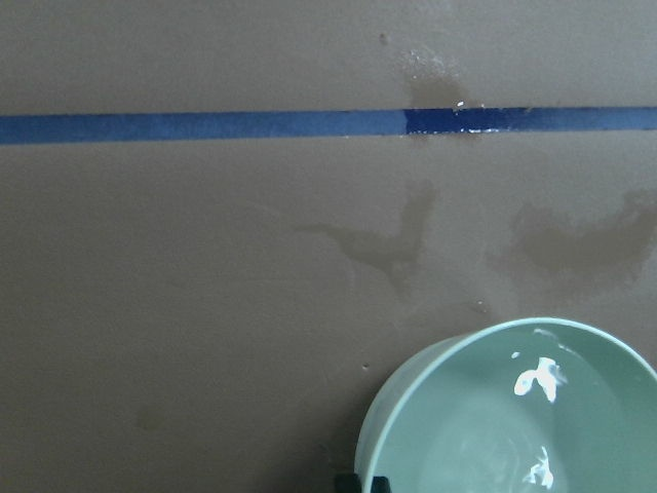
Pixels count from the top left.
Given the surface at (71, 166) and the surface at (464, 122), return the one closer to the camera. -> surface at (71, 166)
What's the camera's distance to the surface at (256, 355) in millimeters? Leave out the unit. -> 177
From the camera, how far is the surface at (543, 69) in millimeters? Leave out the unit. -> 198
